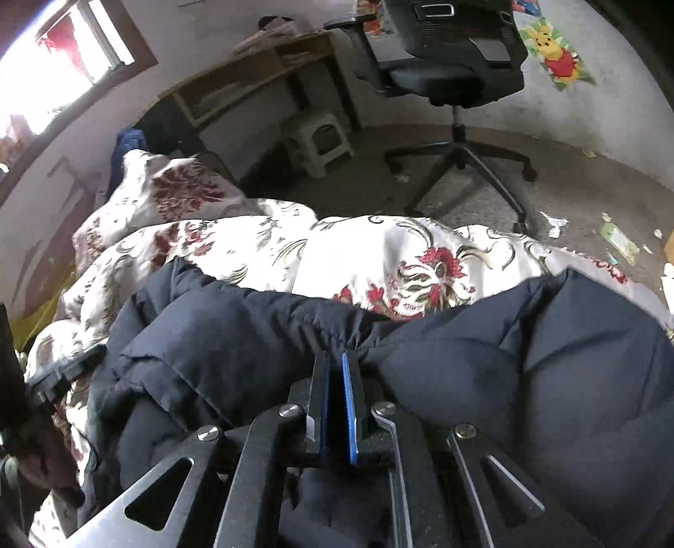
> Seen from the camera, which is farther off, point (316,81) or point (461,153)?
point (316,81)
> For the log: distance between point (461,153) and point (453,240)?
29.3 in
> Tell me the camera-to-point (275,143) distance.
49.7 in
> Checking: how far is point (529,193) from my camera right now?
28.6 in
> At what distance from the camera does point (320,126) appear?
41.6 in
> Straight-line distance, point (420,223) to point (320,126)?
43.9 in
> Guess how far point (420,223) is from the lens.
9.1 in
